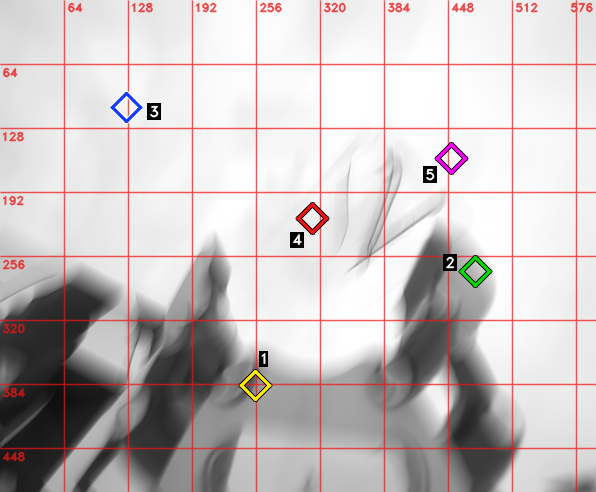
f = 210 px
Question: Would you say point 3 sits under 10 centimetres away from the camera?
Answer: Nope

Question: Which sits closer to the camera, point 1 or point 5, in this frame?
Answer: Point 1

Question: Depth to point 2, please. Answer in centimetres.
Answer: 8.2 centimetres

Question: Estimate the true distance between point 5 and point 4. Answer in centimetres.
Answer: 12.3 centimetres

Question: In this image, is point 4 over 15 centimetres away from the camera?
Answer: Yep

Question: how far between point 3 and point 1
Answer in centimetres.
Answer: 21.1 centimetres

